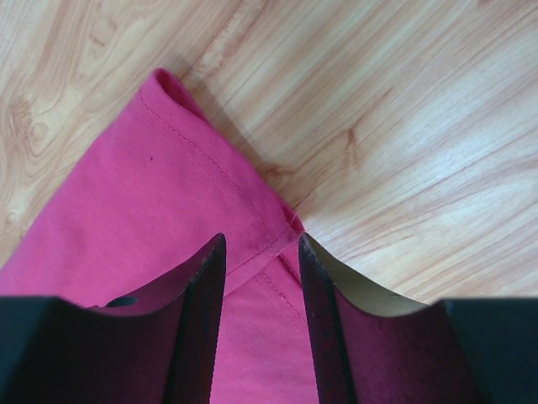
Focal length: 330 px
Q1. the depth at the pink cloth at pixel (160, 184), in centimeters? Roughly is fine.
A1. About 17 cm from the camera.

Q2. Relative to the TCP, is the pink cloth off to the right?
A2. no

